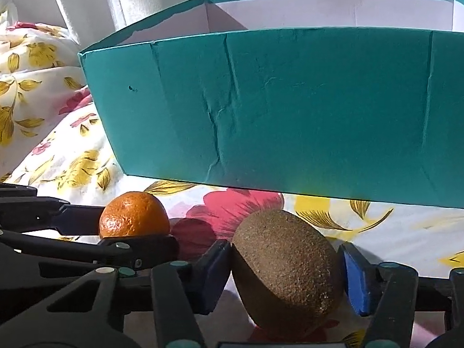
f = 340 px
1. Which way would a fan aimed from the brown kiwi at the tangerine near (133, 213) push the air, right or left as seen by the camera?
left
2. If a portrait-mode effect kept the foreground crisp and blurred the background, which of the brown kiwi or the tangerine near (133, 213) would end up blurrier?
the tangerine
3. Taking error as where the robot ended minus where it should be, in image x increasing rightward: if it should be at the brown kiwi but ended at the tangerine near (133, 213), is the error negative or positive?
negative
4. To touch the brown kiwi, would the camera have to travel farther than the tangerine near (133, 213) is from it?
no
